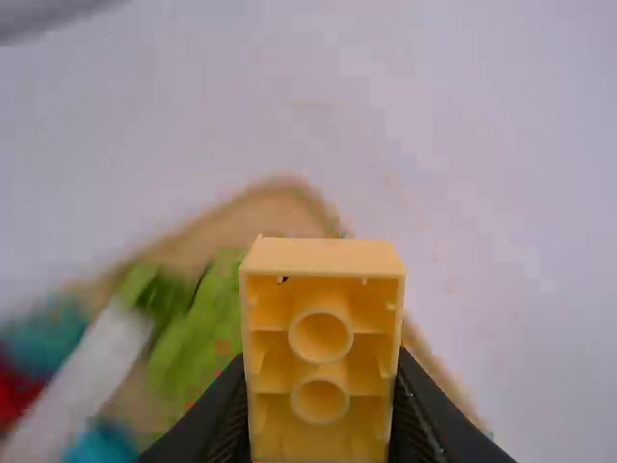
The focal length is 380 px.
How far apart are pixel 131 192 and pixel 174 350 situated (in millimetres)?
116

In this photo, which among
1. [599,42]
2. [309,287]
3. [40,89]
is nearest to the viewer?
[309,287]

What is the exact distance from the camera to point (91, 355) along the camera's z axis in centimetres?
22.2

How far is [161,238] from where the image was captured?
25.3 cm

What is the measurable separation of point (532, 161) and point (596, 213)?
0.067 m

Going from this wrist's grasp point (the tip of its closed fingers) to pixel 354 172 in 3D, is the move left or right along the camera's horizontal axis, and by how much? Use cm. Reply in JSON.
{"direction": "right", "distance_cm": 2.8}

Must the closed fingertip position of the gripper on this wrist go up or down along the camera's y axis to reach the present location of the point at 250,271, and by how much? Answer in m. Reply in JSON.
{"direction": "up", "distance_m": 0.027}

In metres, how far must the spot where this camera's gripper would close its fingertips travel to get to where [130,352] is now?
0.179

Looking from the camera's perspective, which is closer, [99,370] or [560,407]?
[99,370]

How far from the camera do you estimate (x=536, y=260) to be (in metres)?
0.289

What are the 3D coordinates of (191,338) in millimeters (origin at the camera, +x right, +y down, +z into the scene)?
(-73, 60, 218)

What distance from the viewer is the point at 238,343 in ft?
0.720

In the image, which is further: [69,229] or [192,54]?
[192,54]

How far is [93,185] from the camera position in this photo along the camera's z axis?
0.847 feet

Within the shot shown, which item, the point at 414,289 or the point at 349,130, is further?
the point at 349,130

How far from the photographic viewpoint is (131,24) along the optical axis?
296 mm

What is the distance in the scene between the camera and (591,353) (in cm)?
27.5

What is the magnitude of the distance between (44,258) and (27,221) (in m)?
0.029

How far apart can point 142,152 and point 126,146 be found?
0.48 inches

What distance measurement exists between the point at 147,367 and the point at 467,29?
0.378m

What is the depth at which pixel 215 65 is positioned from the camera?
29.6 cm

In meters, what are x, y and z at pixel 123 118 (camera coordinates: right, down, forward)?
(-0.142, -0.086, 0.274)

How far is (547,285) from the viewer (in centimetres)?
28.5

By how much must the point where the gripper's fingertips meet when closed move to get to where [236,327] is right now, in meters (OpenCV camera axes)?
(-0.048, 0.020, 0.128)

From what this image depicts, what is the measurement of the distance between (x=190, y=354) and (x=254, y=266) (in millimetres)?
166

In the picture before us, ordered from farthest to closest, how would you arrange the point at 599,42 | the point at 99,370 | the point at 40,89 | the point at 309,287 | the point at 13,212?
1. the point at 599,42
2. the point at 40,89
3. the point at 13,212
4. the point at 99,370
5. the point at 309,287

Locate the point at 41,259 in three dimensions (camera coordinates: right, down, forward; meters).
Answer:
(-0.178, 0.016, 0.241)
